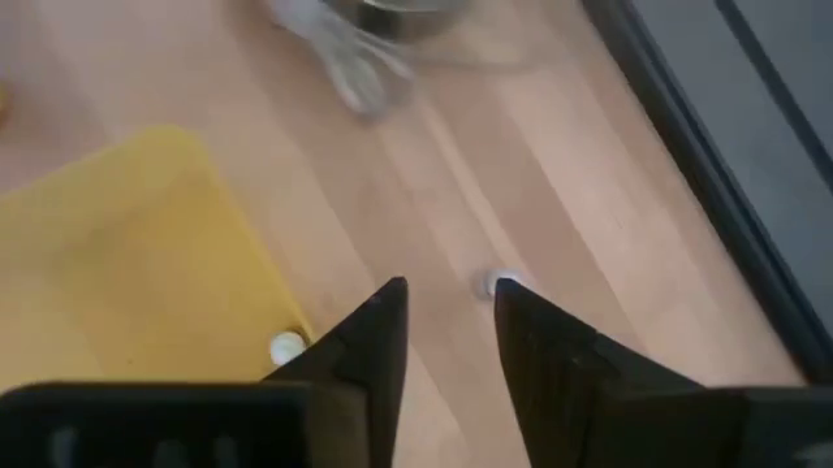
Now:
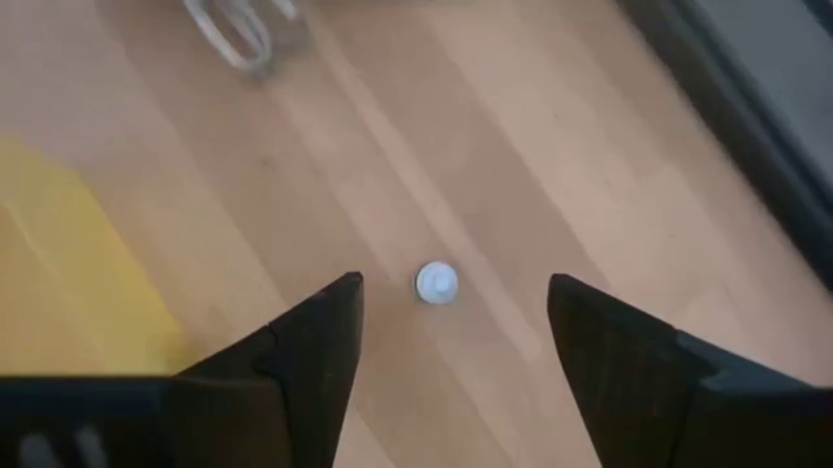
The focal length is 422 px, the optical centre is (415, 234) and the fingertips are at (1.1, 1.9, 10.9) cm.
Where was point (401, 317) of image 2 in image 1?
[464, 308]
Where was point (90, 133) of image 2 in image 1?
[233, 152]
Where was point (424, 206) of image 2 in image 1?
[484, 225]
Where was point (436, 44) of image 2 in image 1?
[503, 106]
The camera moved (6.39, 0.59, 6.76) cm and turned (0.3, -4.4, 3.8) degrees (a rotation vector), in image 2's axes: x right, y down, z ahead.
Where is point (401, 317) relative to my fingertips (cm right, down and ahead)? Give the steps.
Match in image 1: (464, 308)
Lens distortion: small
Corrected for the turn = (464, 308) rotated by (-0.3, 4.4, -3.8) degrees = (502, 307)
Parallax in x = 502 - 401 = 101 px
Pixels from centre = 502 - 415 = 87 px
Depth = (focal length × move right - pixels from centre × move ahead) / parallax = (422 × 6.39 - 87 × 6.76) / 101 = (2696.58 - 588.12) / 101 = 2108.46 / 101 = 20.9 cm
Right of the camera = (x - centre x) × depth / focal length = (401 - 415) × 20.9 / 422 = -0.7 cm
Down from the camera = (y - centre y) × depth / focal length = (317 - 234) × 20.9 / 422 = 4.1 cm
From the fingertips = (right, down, depth) - fingertips = (-0.7, 4.1, 20.9) - (1.1, 1.9, 10.9) = (-1.8, 2.2, 10.0) cm
Between the fingers? no
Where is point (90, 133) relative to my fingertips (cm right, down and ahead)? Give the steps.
Match in image 1: (233, 152)
Lens distortion: small
Corrected for the turn = (233, 152) rotated by (-0.3, 4.4, -3.8) degrees = (266, 167)
Parallax in x = 266 - 90 = 176 px
Pixels from centre = 266 - 415 = -149 px
Depth = (focal length × move right - pixels from centre × move ahead) / parallax = (422 × 6.39 - (-149) × 6.76) / 176 = (2696.58 - (-1007.24)) / 176 = 3703.82 / 176 = 21.0 cm
Right of the camera ≈ -16.4 cm
Down from the camera ≈ -5.2 cm
From the fingertips = (right, down, depth) - fingertips = (-16.4, -5.2, 21.0) - (1.1, 1.9, 10.9) = (-17.5, -7.1, 10.1) cm
Between the fingers? no
